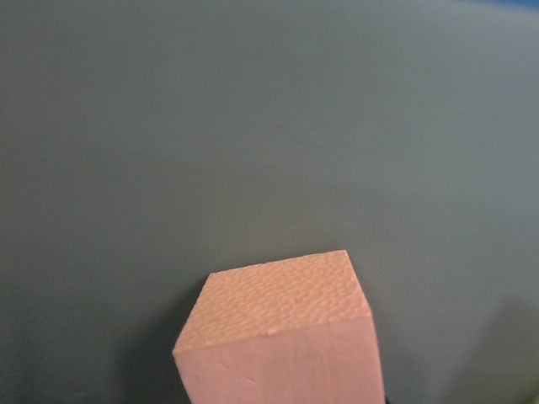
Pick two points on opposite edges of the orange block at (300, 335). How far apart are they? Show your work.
Physical size ≈ 5.9 cm
Edges: (172, 353), (373, 325)
Size in pixels = √((373 − 172)² + (353 − 325)²) = 203 px
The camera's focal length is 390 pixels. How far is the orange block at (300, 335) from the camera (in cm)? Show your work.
Depth = focal length × physical size ÷ size in pixels = 390 × 5.9 ÷ 203 = 11.3 cm
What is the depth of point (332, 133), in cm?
16.0
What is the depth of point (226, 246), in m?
0.172
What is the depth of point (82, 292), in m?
0.180
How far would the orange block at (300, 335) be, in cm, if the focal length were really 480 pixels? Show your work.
Depth = focal length × physical size ÷ size in pixels = 480 × 5.9 ÷ 203 = 14.0 cm
